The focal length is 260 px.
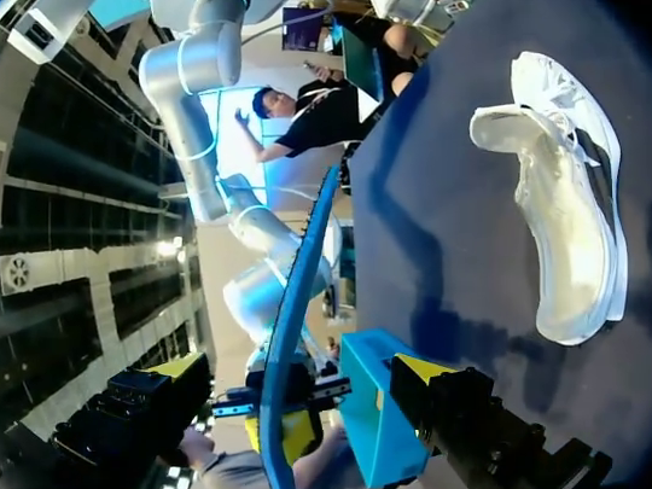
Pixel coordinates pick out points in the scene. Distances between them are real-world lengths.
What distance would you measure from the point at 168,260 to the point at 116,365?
9.126 feet

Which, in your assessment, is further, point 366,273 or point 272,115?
point 272,115

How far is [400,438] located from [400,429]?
1.19 inches

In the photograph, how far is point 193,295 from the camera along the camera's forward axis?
5.366 meters

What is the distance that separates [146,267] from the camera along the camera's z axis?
13.903 feet

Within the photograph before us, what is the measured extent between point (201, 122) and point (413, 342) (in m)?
0.676

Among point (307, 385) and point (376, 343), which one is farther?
point (376, 343)

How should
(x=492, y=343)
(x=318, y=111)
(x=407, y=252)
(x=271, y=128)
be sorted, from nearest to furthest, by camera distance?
(x=492, y=343), (x=407, y=252), (x=318, y=111), (x=271, y=128)

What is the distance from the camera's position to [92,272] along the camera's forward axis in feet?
8.942

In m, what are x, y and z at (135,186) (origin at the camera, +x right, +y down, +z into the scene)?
(-3.634, -1.209, 3.862)

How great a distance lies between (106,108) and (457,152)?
514.6 centimetres

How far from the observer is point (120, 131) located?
10.557 feet

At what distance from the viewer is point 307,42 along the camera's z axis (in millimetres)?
1992

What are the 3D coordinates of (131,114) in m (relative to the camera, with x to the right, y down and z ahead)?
(-3.687, -2.672, 3.413)

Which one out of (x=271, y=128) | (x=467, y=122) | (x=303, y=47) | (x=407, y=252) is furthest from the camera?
(x=303, y=47)

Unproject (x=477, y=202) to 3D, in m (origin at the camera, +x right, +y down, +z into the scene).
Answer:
(0.243, -0.070, 0.354)

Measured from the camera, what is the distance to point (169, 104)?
13.77 inches

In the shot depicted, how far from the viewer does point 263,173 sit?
6.300 ft

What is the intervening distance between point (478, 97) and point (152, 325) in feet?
18.737

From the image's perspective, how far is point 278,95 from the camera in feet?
4.325

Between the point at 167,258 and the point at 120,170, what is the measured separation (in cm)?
239.5

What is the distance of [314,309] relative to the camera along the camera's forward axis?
242.5 centimetres
